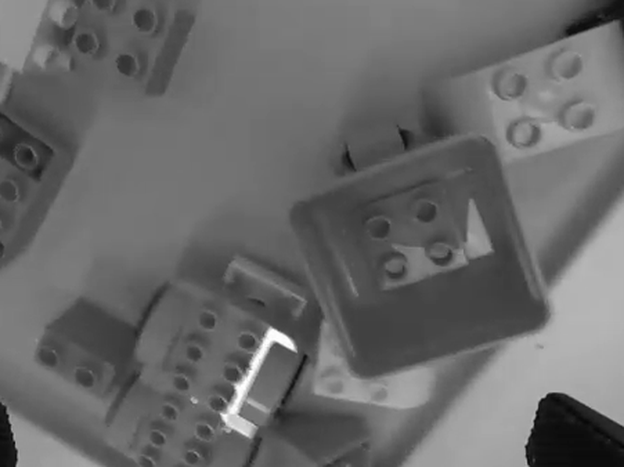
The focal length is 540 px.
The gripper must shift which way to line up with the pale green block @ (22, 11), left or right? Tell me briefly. The pale green block @ (22, 11)? left.
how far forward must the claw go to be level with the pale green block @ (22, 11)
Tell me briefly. 12.4cm more.
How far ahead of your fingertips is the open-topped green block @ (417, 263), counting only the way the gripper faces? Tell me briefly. About 8.9cm, forward only.
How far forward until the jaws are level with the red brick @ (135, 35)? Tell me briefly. 12.7cm forward.
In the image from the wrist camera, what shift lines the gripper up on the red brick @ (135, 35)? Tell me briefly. Roughly 4.7cm left and 5.2cm up.
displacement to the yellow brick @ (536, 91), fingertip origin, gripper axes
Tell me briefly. Estimate: 8.3cm right, 3.8cm up and 10.1cm forward.
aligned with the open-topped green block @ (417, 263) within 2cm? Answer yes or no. No.
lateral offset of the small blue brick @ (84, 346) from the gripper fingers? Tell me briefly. Roughly 7.5cm left for the small blue brick @ (84, 346).
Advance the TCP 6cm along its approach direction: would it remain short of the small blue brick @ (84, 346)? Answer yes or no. Yes.
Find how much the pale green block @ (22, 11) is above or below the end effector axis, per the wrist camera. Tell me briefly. 6.0cm up.
